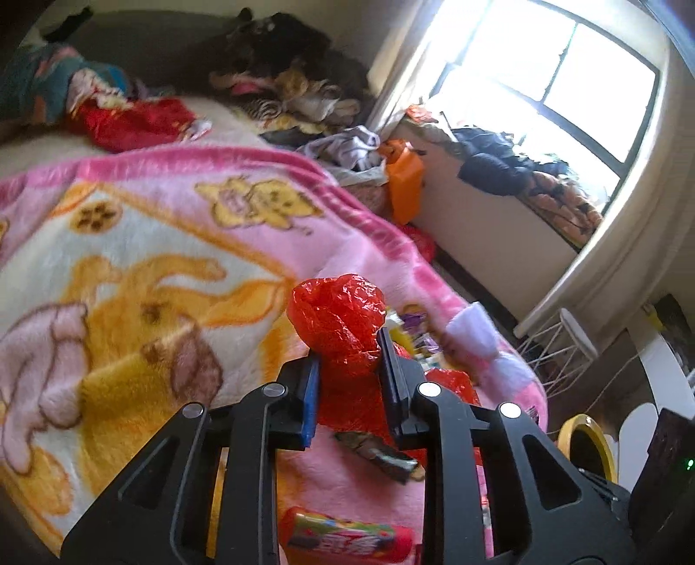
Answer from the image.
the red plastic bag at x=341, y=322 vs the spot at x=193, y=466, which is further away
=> the red plastic bag at x=341, y=322
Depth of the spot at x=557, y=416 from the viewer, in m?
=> about 0.995m
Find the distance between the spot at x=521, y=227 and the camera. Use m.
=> about 1.257m
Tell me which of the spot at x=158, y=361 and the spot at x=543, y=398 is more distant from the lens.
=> the spot at x=543, y=398
